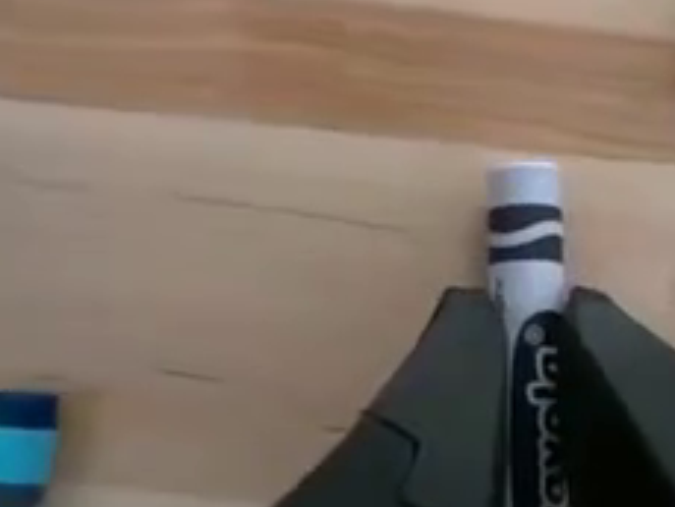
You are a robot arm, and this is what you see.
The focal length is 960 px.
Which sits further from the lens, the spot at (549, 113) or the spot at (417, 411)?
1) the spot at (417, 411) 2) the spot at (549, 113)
2) the spot at (549, 113)
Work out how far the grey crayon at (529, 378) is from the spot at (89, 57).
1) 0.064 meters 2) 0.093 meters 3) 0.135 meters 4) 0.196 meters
1) 0.064 meters
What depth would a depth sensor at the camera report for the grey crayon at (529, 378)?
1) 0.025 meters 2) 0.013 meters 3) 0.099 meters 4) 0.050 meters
3) 0.099 meters
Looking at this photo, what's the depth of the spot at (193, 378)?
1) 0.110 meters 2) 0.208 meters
1) 0.110 meters
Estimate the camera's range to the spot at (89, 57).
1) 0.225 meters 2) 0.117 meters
2) 0.117 meters
